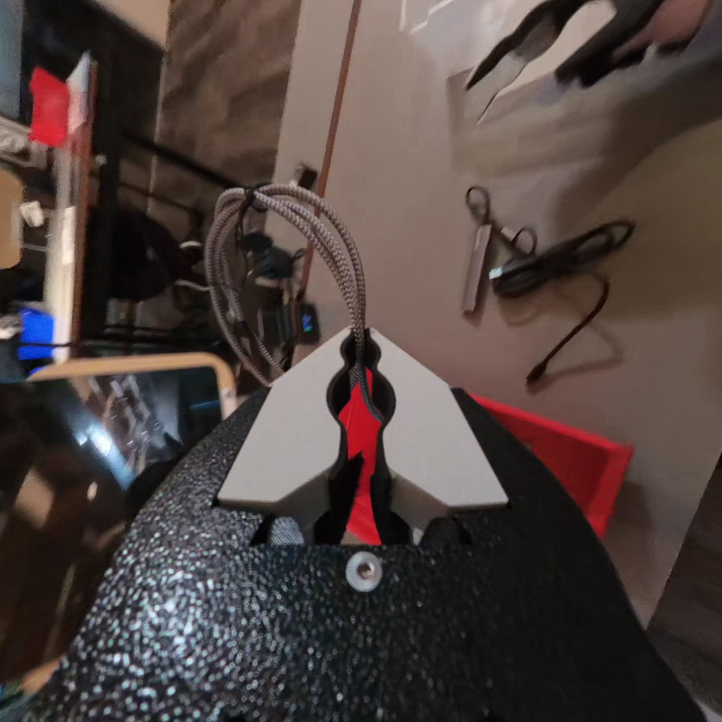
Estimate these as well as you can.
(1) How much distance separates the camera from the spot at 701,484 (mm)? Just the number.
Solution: 269
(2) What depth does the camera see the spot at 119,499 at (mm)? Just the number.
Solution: 363
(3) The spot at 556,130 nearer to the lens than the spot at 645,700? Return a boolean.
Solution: false
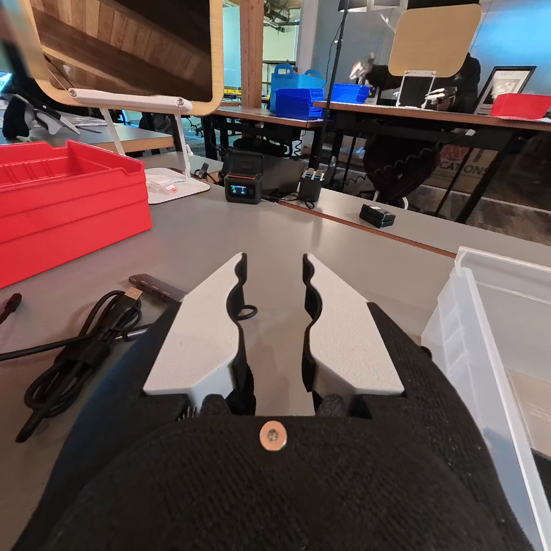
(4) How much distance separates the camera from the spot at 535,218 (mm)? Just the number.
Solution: 2569
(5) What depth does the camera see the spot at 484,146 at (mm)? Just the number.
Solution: 1197
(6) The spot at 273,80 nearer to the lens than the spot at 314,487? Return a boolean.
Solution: false
